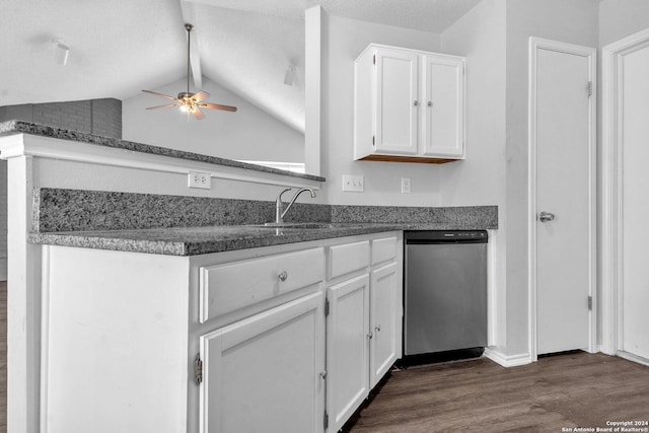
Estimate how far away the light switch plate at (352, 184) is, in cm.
261.7
